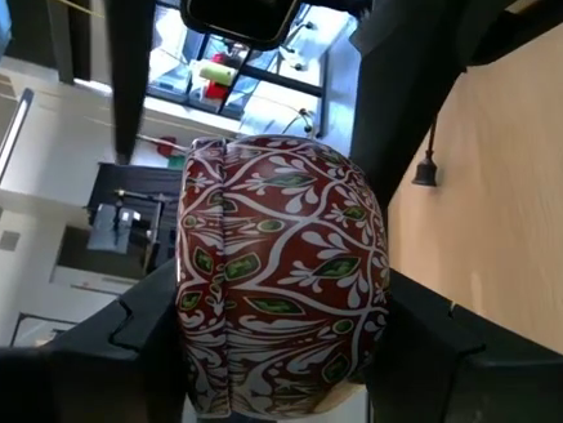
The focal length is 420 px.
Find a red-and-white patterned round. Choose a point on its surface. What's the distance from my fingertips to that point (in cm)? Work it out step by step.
Where the fingertips would meet: at (270, 268), depth ≈ 11.0 cm
Red-and-white patterned round: at (284, 267), depth ≈ 7.1 cm
Forward = object depth − fingertip depth = 7.1 − 11.0 = -3.9 cm
Right of the fingertips ≈ -0.1 cm
Down from the fingertips ≈ -0.7 cm
Straight-line distance = √(forward² + right² + down²) = √((-3.9)² + (-0.1)² + (-0.7)²) = 4.0 cm
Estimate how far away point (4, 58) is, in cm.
431.7
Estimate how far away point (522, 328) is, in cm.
23.5
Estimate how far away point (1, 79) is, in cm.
427.8
